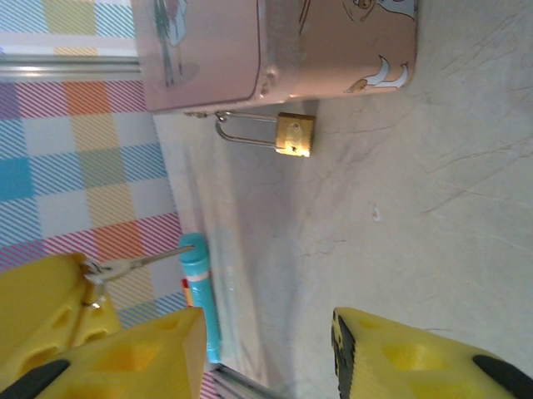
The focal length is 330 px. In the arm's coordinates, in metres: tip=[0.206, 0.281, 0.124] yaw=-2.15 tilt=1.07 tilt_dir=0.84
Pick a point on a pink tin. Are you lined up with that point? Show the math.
Pink tin: pixel (275, 41)
Going straight down, the gripper lands at: (492, 237)
Gap right in the image ≈ -0.045 m
Gap up in the image ≈ 0.079 m
Image right, in the arm's axes = (cos(yaw), sin(yaw)) = (cos(-2.15), sin(-2.15)) = (-0.547, -0.837)
Image up, in the arm's axes = (-sin(yaw), cos(yaw)) = (0.837, -0.547)
Move = gap right · image right + gap up · image up = -0.045 · (-0.547, -0.837) + 0.079 · (0.837, -0.547) = (0.091, -0.006) m
New position = tip + move = (0.206, 0.281) + (0.091, -0.006) = (0.297, 0.275) m
Length of the move = √(0.091² + (-0.006)²) = 0.091 m
Lined up (within 0.02 m)? 0.091 ≥ 0.02, so no
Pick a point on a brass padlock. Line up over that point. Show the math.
Brass padlock: pixel (296, 135)
Going straight down, the gripper lands at: (492, 237)
Gap right in the image ≈ -0.126 m
Gap up in the image ≈ 0.032 m
Image right, in the arm's axes = (cos(yaw), sin(yaw)) = (cos(-2.15), sin(-2.15)) = (-0.547, -0.837)
Image up, in the arm's axes = (-sin(yaw), cos(yaw)) = (0.837, -0.547)
Move = gap right · image right + gap up · image up = -0.126 · (-0.547, -0.837) + 0.032 · (0.837, -0.547) = (0.096, 0.088) m
New position = tip + move = (0.206, 0.281) + (0.096, 0.088) = (0.302, 0.369) m
Length of the move = √(0.096² + 0.088²) = 0.130 m
Lined up to begin with (within 0.02 m)? 0.130 ≥ 0.02, so no
